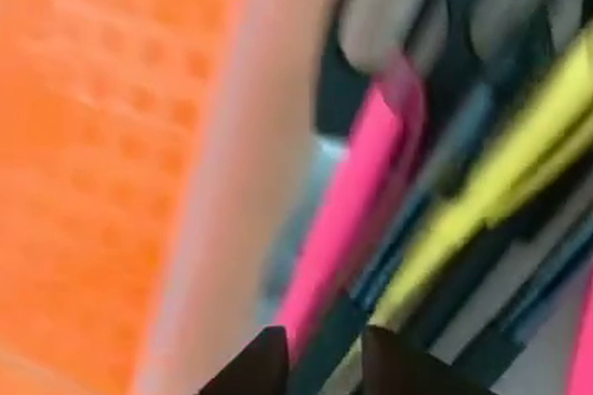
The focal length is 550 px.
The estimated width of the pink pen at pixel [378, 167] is 0.7 inches.
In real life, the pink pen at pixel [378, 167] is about 3.1 inches long.
